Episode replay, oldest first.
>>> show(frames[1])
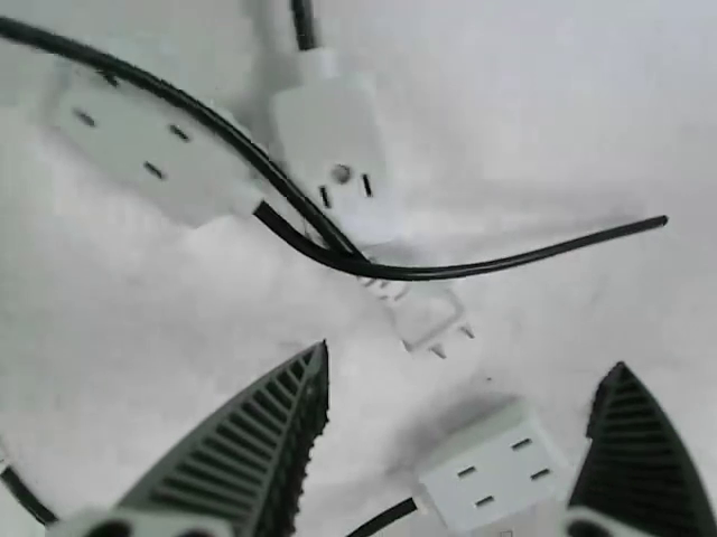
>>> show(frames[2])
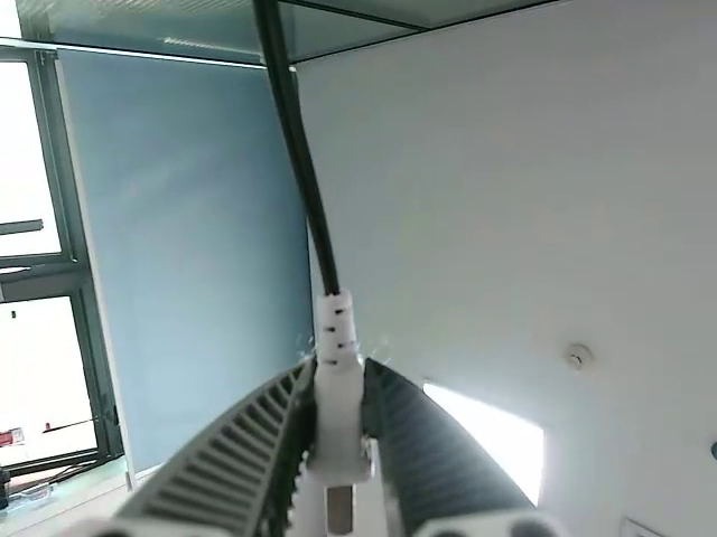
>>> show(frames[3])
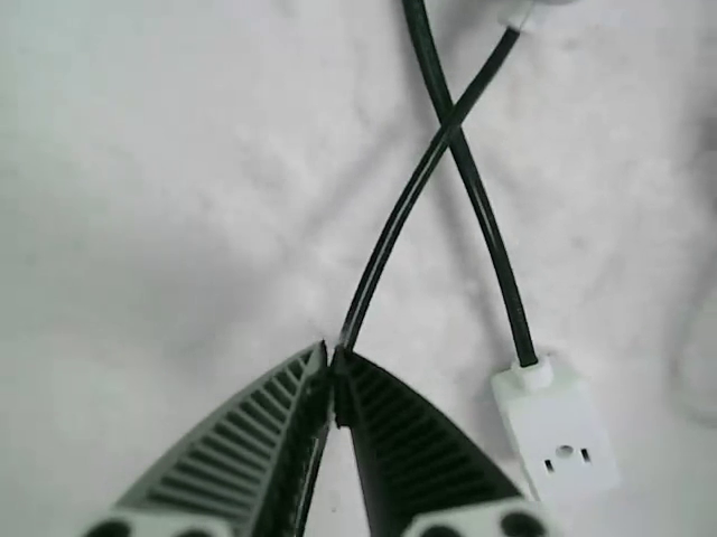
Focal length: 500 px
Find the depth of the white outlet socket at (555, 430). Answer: 6.2 in.
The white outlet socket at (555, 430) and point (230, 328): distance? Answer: 4.2 in.
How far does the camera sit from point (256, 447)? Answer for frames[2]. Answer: 3.8 in.
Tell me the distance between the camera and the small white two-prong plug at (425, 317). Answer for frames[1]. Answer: 7.2 in.
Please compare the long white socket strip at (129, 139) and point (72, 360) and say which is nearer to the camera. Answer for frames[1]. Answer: The long white socket strip at (129, 139).
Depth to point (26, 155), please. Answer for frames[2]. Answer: 68.7 in.
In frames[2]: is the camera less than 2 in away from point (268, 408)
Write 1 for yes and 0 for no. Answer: 0
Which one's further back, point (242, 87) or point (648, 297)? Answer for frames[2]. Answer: Point (242, 87).
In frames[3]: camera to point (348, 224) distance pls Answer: 5.8 in.
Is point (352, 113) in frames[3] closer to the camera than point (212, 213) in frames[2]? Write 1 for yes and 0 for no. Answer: 1
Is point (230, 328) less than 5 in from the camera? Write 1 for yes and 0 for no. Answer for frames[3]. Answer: 0
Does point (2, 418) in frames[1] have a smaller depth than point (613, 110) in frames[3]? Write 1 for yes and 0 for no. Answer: 0
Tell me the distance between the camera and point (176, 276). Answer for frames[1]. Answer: 6.8 in.
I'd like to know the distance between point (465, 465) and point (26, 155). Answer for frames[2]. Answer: 81.5 in.
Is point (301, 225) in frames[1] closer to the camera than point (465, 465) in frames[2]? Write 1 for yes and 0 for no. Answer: 0
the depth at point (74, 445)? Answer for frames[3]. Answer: 7.2 in.
